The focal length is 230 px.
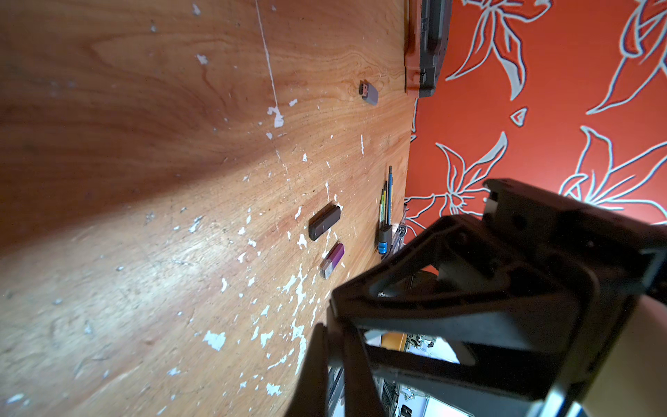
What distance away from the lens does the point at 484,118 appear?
2.074 ft

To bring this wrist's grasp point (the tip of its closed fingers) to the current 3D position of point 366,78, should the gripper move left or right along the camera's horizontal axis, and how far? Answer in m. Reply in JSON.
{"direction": "right", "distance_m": 0.037}

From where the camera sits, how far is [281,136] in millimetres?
168

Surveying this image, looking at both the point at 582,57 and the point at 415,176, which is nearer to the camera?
the point at 582,57

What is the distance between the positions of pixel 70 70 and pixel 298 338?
0.25m

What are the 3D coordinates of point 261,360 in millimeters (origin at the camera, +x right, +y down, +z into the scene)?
(-62, 122, 192)

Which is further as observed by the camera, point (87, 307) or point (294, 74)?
point (294, 74)

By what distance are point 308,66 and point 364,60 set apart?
4.95 inches

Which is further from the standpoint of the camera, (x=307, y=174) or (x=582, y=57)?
(x=582, y=57)

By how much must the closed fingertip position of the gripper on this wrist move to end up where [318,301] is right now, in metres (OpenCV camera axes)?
(-0.022, 0.060, 0.182)

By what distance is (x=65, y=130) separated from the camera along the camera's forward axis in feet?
0.25

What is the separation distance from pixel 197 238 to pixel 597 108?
0.81m

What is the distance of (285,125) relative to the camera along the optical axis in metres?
0.17

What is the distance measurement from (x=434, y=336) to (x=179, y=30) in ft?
0.52

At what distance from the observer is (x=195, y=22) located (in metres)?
0.10

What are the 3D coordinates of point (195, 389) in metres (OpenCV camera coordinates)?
(-0.084, 0.104, 0.138)

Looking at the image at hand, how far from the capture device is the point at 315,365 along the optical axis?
0.07m

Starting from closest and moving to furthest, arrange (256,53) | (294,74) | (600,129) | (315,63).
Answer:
(256,53)
(294,74)
(315,63)
(600,129)

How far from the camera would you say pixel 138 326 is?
0.342 feet

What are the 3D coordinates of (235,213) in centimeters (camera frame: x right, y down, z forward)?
(-6.2, 0.6, 14.2)

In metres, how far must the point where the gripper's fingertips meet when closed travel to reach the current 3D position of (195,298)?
0.08

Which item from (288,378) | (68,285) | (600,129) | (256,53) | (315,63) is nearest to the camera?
(68,285)

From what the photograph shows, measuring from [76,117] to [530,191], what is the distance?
0.19m

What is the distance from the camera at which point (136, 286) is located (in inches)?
3.97

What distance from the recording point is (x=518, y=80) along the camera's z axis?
57.3 centimetres

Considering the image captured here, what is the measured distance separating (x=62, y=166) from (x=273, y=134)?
0.336 ft

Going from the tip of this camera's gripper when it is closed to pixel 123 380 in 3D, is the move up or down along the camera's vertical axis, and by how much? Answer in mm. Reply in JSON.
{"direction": "down", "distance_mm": 23}
